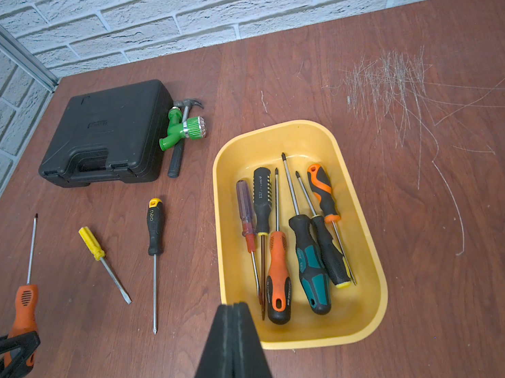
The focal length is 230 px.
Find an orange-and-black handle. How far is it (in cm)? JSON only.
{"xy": [318, 180], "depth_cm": 31.3}
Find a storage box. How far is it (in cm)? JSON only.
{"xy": [303, 139], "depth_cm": 33.1}
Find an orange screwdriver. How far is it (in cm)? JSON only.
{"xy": [25, 325], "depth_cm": 25.1}
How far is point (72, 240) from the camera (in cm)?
42.3
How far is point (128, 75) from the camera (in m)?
0.61
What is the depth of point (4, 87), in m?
0.64
